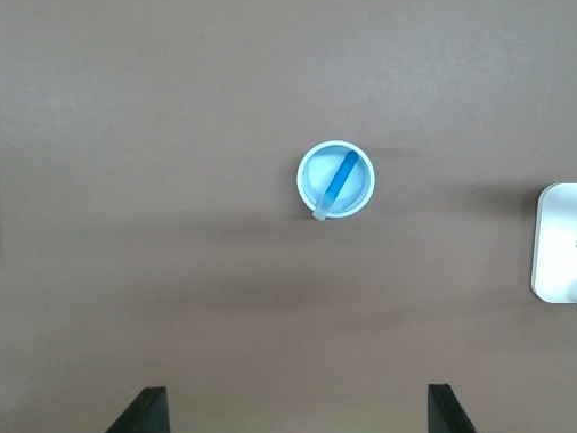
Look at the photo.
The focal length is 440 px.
Q1. How far past the fingertips, in the pointing direction, is the blue marker at (339, 184), in cm? Leave out the unit.
A1. 39.3

Q2. Gripper needs to face the blue marker at (339, 184). What's the shift across and up/down, in cm? Leave out the unit. Count right and down as positive.
A2. [2.9, -7.4]

